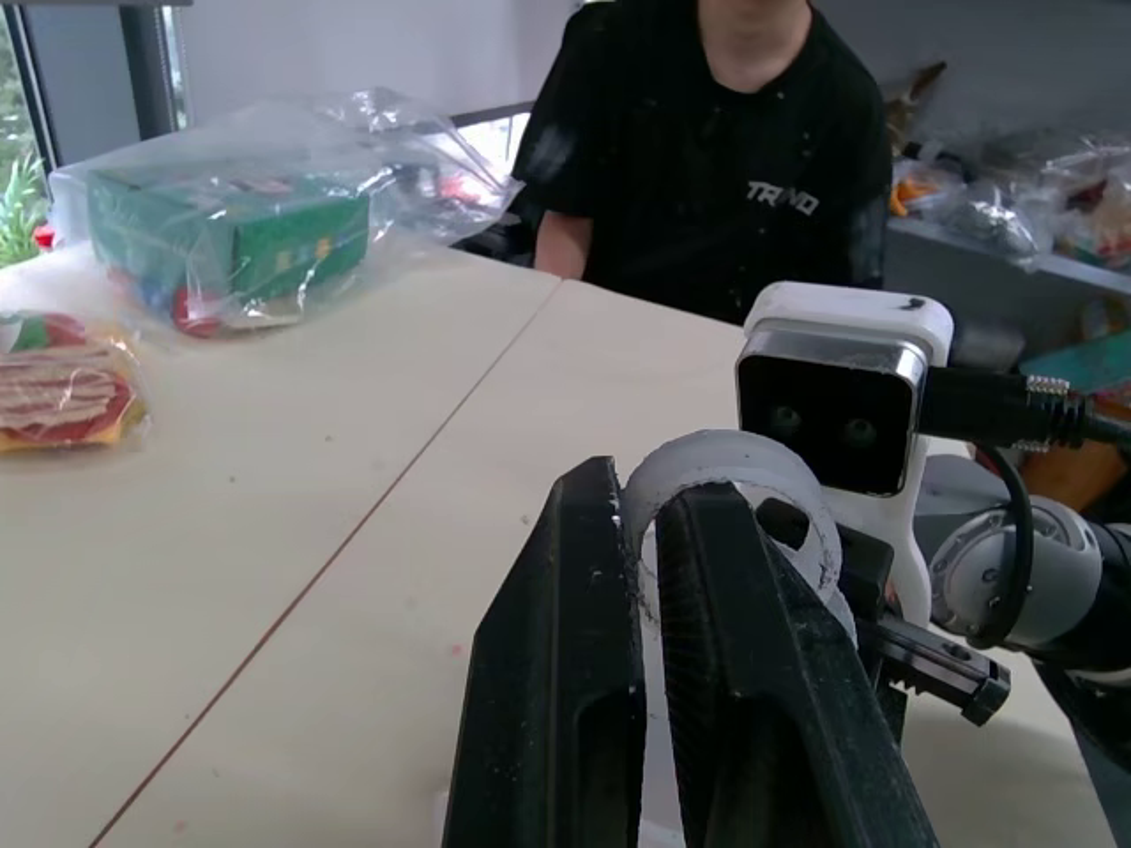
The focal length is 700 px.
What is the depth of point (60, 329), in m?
0.390
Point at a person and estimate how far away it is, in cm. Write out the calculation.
Position in the image: (709, 143)
Opposite edges: (515, 162), (891, 162)
Size in the image = 891 - 515 = 376 px
True size ~ 47.5 cm
Depth = focal length * true size / size in the image = 700 * 47.5 / 376 = 88.4 cm
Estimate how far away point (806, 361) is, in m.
0.153
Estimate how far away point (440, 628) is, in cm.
31.9
